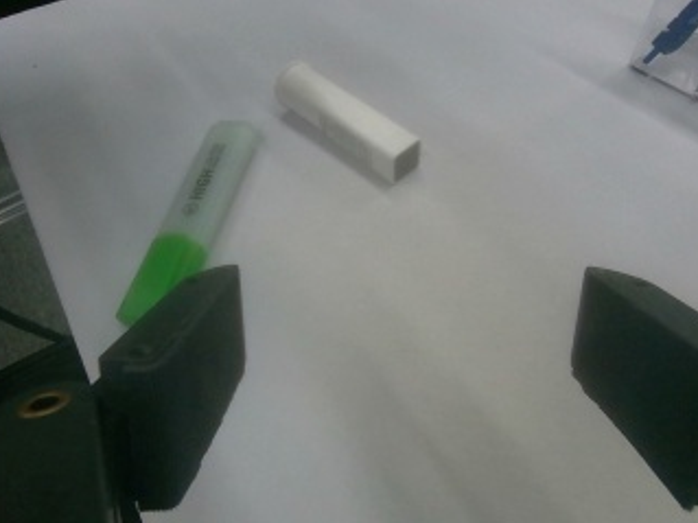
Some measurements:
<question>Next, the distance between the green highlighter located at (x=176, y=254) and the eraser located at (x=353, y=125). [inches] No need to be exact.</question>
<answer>Around 4 inches, point to point.</answer>
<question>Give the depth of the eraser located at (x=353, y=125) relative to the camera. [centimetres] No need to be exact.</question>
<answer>It's roughly 23 centimetres from the lens.</answer>
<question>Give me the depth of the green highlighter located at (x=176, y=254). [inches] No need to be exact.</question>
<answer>Approximately 8 inches.</answer>
